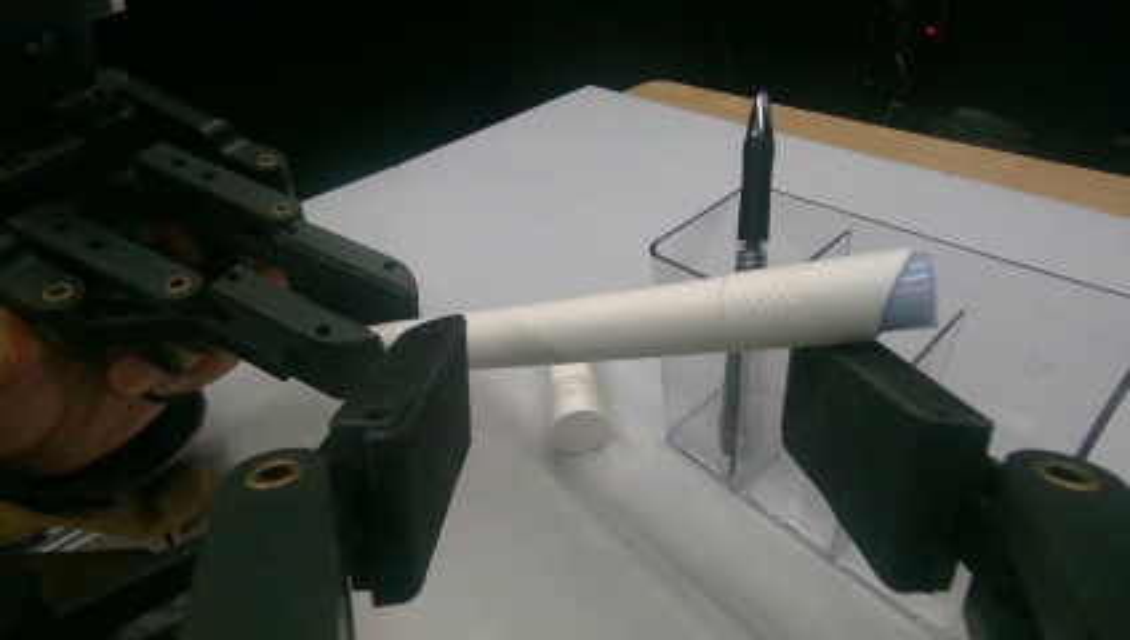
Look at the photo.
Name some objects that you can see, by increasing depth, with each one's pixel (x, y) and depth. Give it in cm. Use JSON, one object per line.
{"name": "clear plastic organizer", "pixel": [1043, 356], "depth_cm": 17.4}
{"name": "black pen", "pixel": [758, 137], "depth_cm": 21.1}
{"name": "white cap", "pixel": [579, 425], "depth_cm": 25.5}

